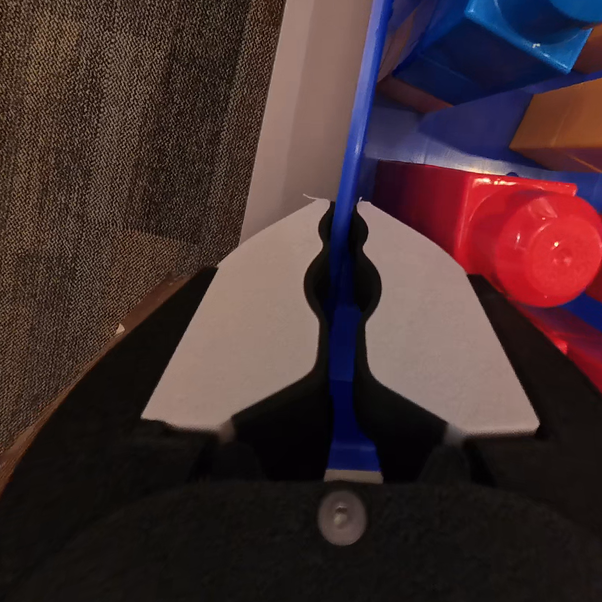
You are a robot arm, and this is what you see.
The spot at (174, 4) or the spot at (466, 438): which one is nearer the camera? the spot at (466, 438)
Is the spot at (377, 362) or is the spot at (591, 45) the farther one from the camera? the spot at (591, 45)
Would you say the spot at (65, 169) lies more than 2000 millimetres from where the camera is? no
Is the spot at (209, 409) at less than 50 millimetres from the camera? no
